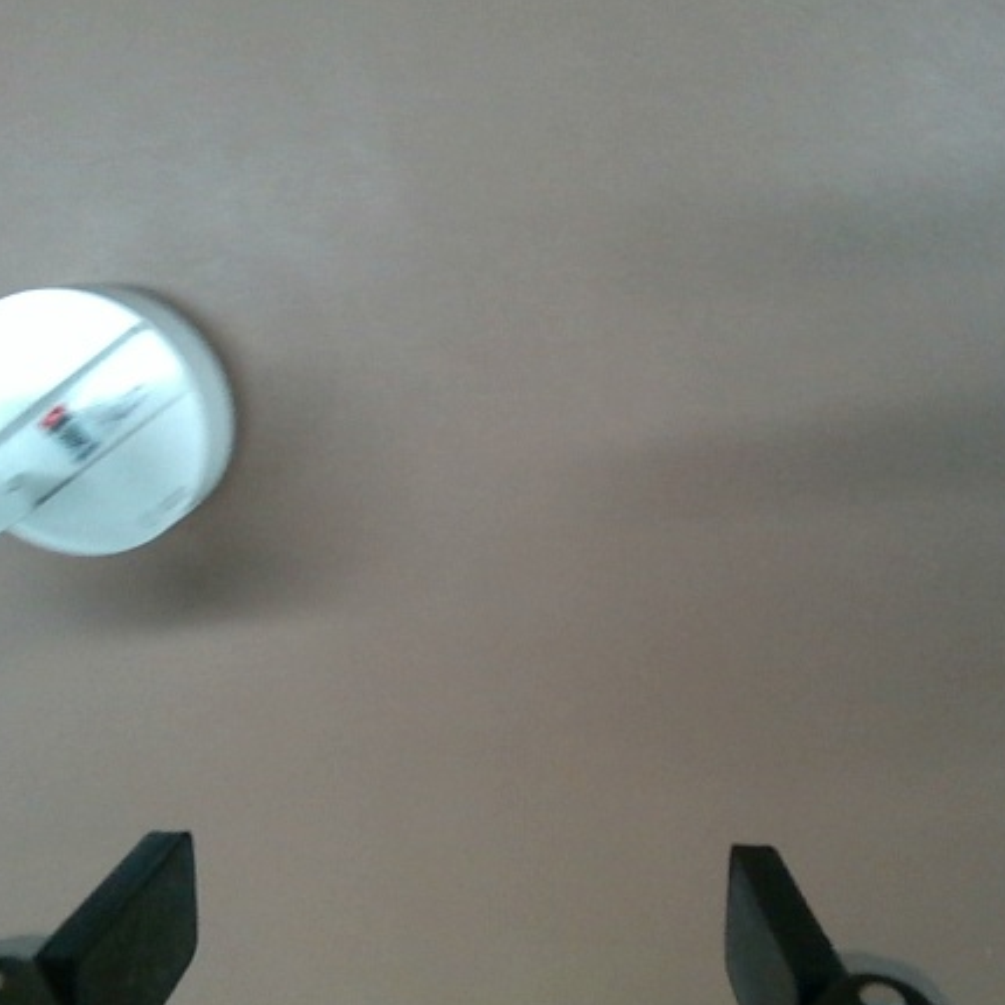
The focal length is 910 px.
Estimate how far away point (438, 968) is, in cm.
53.1
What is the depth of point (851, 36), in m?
0.36
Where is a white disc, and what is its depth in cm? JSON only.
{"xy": [82, 400], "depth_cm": 39.5}
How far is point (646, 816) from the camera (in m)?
0.49
